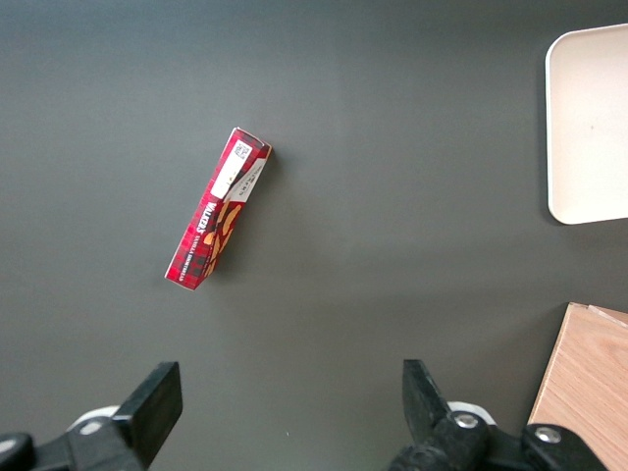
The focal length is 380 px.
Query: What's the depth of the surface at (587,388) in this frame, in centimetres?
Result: Somewhere near 52.3 cm.
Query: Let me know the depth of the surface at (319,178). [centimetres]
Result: Roughly 55.9 cm from the viewpoint.
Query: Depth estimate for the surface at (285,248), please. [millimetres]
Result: I'd say 578 mm.
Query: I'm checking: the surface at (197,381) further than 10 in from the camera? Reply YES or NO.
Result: YES
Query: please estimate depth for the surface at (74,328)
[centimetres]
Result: Around 59.2 cm.
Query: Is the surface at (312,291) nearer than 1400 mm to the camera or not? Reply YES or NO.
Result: YES
